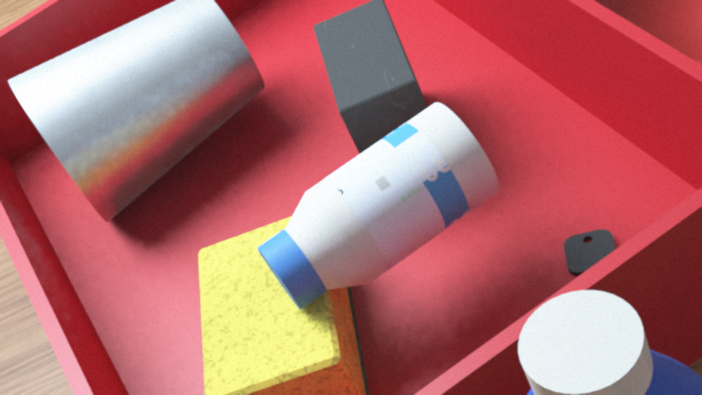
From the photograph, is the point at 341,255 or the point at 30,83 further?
the point at 30,83

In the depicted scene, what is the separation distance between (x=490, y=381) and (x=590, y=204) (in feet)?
0.478

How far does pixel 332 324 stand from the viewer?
1.472ft

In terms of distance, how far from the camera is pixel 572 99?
0.545 m

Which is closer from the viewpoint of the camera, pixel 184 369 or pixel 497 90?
pixel 184 369

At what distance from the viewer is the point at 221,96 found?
57.7cm

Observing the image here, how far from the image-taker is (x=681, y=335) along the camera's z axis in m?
0.417

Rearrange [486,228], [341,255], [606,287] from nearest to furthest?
1. [606,287]
2. [341,255]
3. [486,228]

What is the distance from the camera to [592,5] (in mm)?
473

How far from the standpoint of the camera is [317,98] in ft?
2.019

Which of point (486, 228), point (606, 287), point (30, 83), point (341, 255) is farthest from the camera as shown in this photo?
point (30, 83)

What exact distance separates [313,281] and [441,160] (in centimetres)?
6.8

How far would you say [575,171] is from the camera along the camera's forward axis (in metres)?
0.513

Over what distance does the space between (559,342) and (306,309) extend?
7.69 inches

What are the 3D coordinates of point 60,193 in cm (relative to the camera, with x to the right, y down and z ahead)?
(-16.2, -0.2, 63.8)

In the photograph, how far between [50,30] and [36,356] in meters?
0.193

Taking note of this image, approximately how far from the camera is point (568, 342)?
0.274 m

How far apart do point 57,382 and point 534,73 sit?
275 millimetres

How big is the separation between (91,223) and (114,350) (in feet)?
0.316

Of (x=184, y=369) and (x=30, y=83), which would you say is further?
(x=30, y=83)

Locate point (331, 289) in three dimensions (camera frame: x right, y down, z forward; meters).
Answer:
(-0.008, 0.038, 0.468)

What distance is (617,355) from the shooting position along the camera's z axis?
0.874 ft

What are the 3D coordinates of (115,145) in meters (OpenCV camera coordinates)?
(-0.114, -0.025, 0.556)
